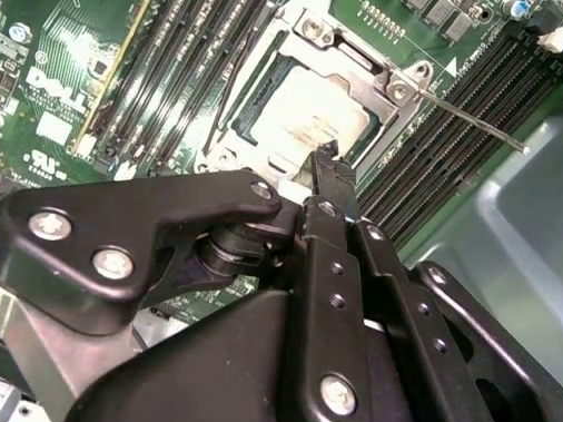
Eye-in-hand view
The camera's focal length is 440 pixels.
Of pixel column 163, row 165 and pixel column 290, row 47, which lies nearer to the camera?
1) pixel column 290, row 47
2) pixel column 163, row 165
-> 1
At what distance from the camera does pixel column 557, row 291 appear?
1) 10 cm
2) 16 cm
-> 2
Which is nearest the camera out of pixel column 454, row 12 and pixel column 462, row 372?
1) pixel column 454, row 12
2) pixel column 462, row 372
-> 2
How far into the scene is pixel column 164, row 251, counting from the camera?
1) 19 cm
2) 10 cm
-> 2
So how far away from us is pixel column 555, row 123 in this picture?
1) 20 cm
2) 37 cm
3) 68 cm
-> 1
